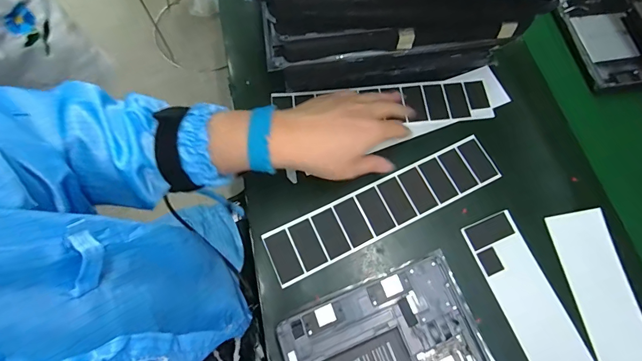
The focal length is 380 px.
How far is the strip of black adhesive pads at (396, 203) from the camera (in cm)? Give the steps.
Edge pixels: (272, 262), (487, 154)
Real size ~ 26.5 cm
Size in pixels = sqrt((487 - 272)**2 + (262 - 154)**2) = 241 px
Depth = focal length * real size / size in pixels = 380 * 26.5 / 241 = 41.8 cm
